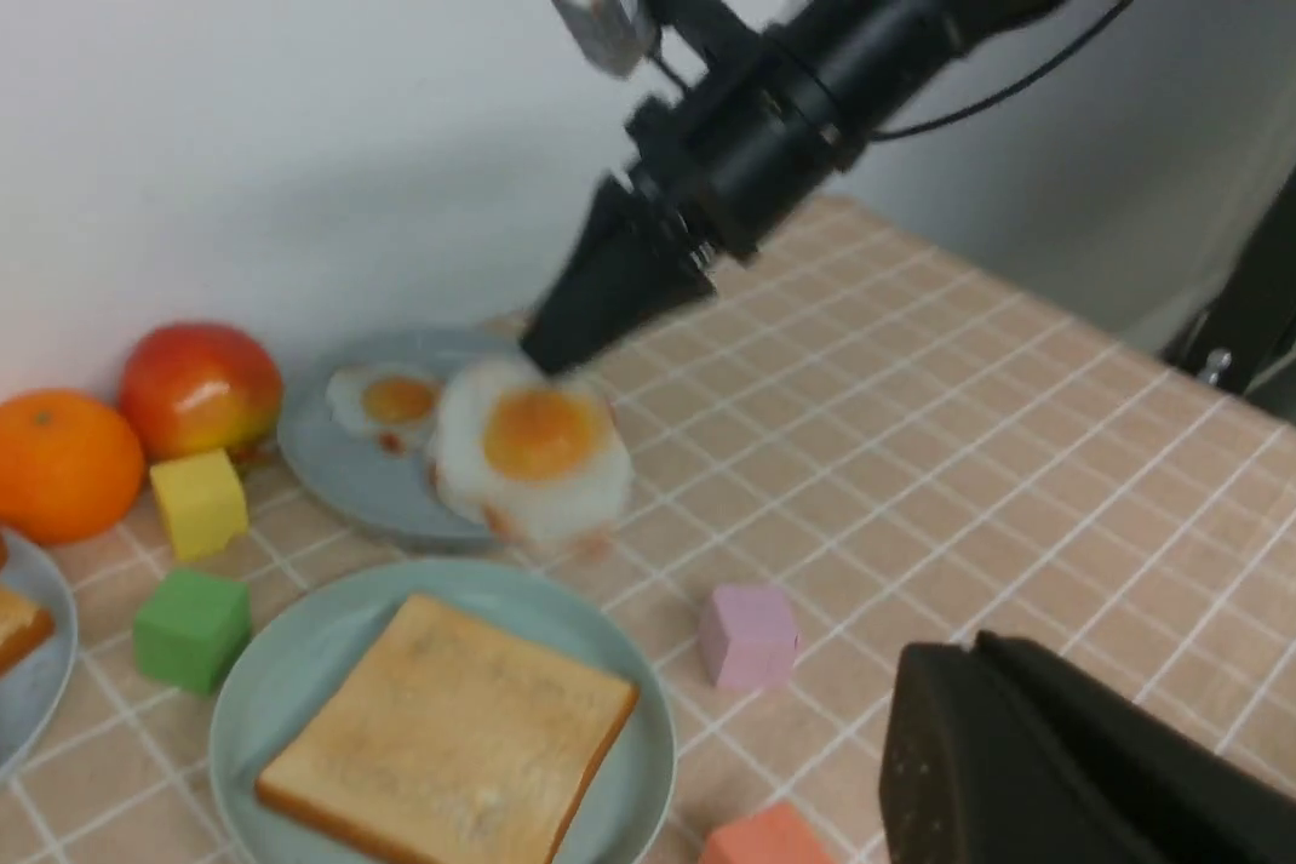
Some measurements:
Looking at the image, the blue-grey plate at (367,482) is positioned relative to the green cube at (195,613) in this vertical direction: up.
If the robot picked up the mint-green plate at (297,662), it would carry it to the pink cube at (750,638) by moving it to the right in the frame.
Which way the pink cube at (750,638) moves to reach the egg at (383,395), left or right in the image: left.
